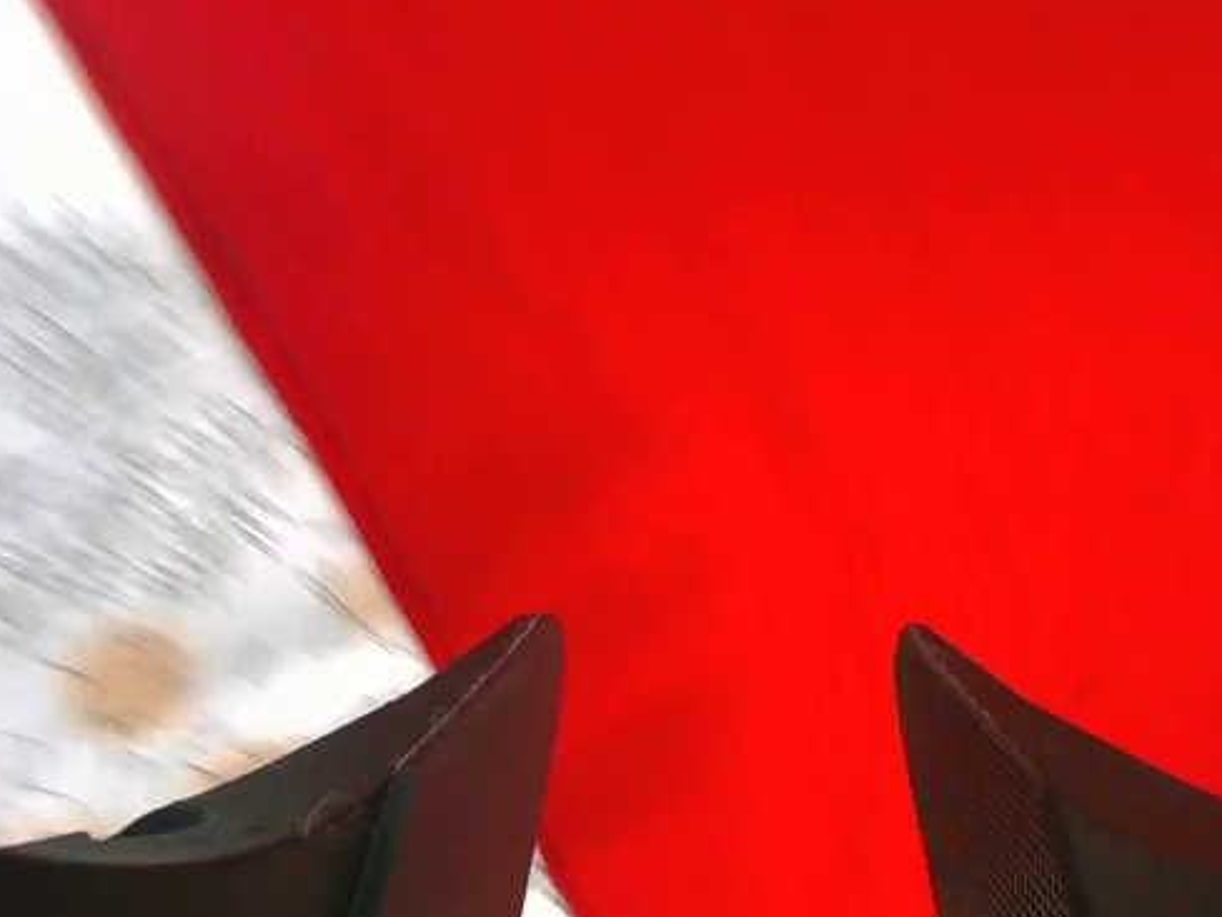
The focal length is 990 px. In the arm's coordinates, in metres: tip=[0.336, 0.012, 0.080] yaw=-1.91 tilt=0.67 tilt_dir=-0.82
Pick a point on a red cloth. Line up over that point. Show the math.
Red cloth: at (744, 294)
Where the gripper would land: (621, 527)
Offset right in the picture ≈ 0.026 m
Offset up in the picture ≈ 0.047 m
Picture right, in the arm's axes = (cos(yaw), sin(yaw)) = (cos(-1.91), sin(-1.91)) = (-0.333, -0.943)
Picture up, in the arm's axes = (-sin(yaw), cos(yaw)) = (0.943, -0.333)
Move = offset right × picture right + offset up × picture up = 0.026 × (-0.333, -0.943) + 0.047 × (0.943, -0.333) = (0.036, -0.040) m
Target = tip + move = (0.336, 0.012) + (0.036, -0.040) = (0.372, -0.028) m
Length of the move = √(0.036² + (-0.040)²) = 0.054 m
Lined up already (within 0.02 m)? 0.054 ≥ 0.02, so no
